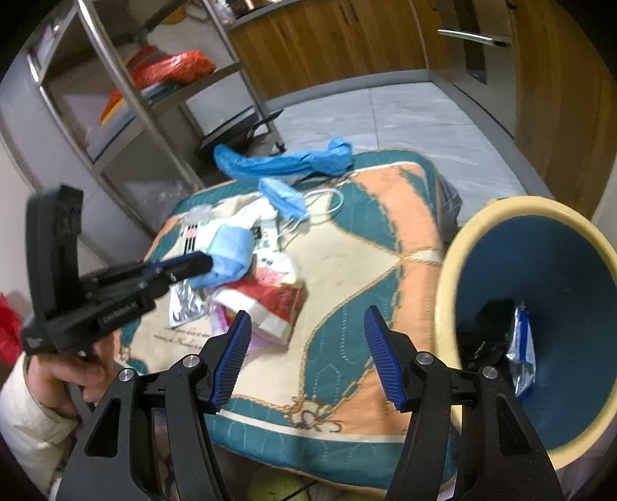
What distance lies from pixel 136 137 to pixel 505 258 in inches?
27.02

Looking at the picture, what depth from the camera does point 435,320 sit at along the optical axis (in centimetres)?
14.7

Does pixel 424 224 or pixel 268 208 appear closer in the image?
pixel 424 224

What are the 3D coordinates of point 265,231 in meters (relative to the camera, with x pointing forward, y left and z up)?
(0.281, 0.053, 0.028)

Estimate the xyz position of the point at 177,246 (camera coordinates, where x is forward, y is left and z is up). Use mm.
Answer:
(379, 239, 14)

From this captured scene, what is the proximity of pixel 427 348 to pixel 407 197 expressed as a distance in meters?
0.18

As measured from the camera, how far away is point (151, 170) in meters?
0.71

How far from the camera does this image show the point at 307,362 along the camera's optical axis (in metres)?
0.19

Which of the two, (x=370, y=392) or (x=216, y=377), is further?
(x=370, y=392)

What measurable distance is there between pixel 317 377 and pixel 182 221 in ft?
1.32

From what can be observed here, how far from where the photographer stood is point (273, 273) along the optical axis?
207 mm

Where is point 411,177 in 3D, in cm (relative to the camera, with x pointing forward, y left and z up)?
(28.0, -13.2, 10.1)

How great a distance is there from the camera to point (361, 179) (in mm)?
312

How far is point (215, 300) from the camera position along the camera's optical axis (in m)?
0.21

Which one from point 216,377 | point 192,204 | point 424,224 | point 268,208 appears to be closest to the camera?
point 216,377

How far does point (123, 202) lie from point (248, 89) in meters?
0.63

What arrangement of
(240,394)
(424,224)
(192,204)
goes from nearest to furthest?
(240,394) < (424,224) < (192,204)

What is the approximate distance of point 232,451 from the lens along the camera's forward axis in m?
0.16

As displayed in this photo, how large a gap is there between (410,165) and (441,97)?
1.11 metres

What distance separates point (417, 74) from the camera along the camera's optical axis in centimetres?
109.9

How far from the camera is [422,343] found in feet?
0.53

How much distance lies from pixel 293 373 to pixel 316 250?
13.5cm

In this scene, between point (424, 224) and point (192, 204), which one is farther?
point (192, 204)
